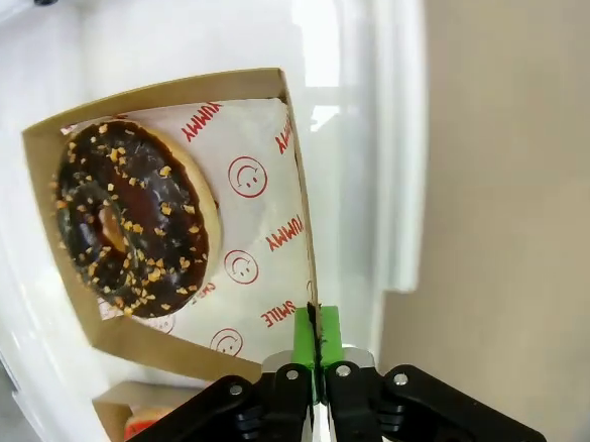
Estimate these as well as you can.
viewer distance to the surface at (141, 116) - 14.5 cm
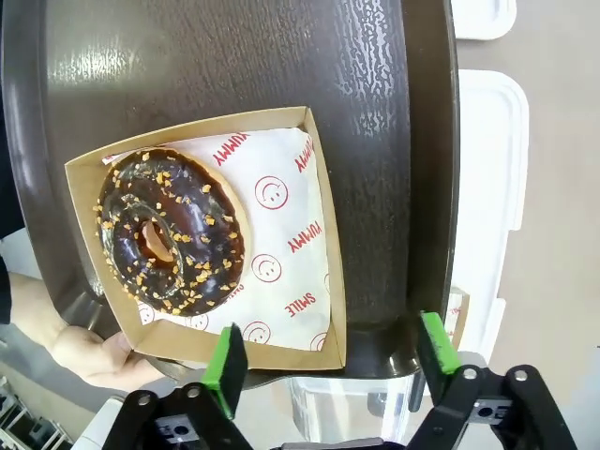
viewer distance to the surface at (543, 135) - 31.9 cm
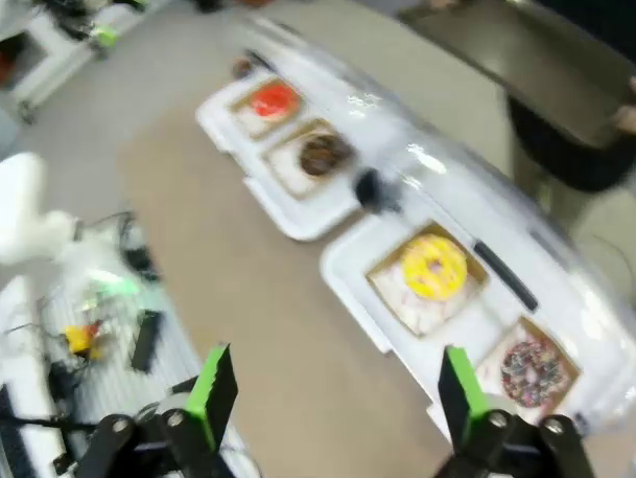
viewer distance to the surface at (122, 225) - 92.0 cm
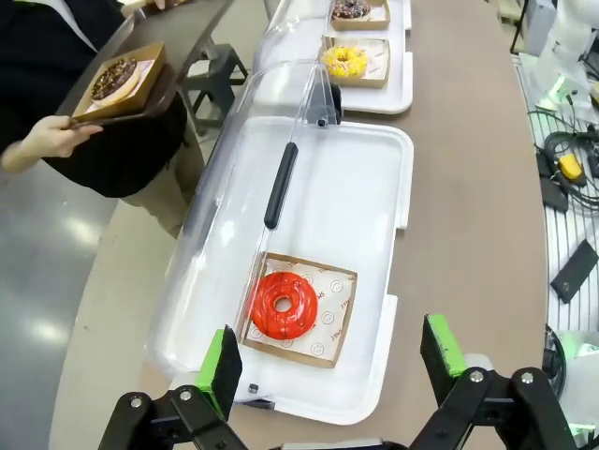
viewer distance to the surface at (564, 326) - 50.9 cm
